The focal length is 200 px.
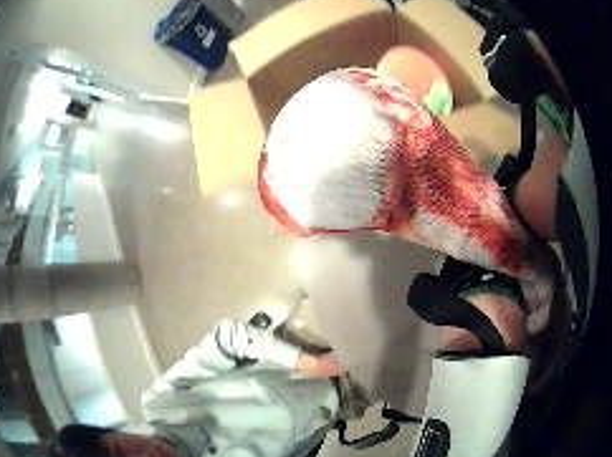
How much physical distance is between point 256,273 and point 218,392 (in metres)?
1.07

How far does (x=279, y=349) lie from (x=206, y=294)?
1.42m

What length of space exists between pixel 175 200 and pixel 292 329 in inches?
70.64

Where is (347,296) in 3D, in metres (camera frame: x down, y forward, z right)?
(0.125, 0.356, 0.080)

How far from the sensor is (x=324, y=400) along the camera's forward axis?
1.463 feet

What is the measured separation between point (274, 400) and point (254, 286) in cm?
109.5

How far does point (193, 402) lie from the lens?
0.31 m

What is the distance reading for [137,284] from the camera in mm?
1935

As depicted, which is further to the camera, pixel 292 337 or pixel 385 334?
pixel 292 337

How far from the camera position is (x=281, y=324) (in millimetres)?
638

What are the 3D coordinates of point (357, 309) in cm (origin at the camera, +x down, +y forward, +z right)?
(14.7, 34.8, 10.0)

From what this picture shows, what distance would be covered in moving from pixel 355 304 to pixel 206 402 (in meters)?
0.43

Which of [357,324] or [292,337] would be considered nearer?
[357,324]

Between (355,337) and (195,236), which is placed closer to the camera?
(355,337)

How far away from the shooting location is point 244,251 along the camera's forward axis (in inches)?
57.27

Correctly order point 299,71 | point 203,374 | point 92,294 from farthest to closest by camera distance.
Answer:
1. point 92,294
2. point 203,374
3. point 299,71

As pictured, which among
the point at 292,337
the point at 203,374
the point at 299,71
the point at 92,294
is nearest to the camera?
the point at 299,71

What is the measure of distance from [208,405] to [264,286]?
3.600ft

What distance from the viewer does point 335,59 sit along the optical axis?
10.87 inches

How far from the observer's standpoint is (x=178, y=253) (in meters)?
1.69

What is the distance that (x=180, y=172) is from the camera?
5.494ft

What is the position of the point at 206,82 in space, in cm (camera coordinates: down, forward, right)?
(-159.1, 158.4, -97.2)

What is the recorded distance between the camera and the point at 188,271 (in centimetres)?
165.0
